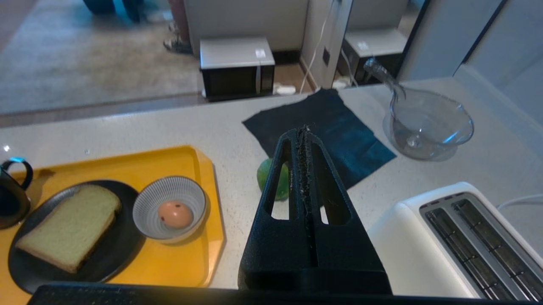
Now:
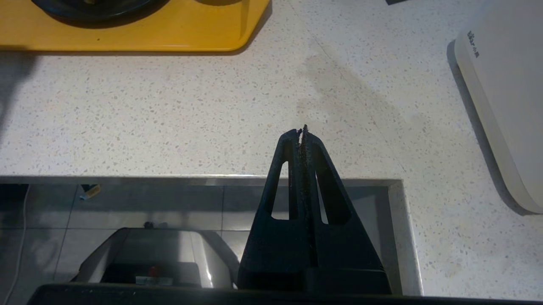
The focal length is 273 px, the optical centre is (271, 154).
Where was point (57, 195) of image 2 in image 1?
out of view
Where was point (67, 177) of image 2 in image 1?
out of view
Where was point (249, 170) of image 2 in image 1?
out of view
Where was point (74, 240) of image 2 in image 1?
out of view
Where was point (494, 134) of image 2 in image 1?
out of view
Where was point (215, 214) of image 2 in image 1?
out of view
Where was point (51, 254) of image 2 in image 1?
out of view
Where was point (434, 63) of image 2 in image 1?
hidden
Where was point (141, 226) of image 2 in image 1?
out of view
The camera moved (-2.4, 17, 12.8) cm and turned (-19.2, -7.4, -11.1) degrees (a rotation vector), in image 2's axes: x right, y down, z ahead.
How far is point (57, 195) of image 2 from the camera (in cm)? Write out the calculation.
Match in image 1: out of view, so can't triangulate
Depth ≈ 113.8 cm
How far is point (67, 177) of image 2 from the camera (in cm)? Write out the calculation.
Match in image 1: out of view, so can't triangulate
Depth ≈ 28.8 cm
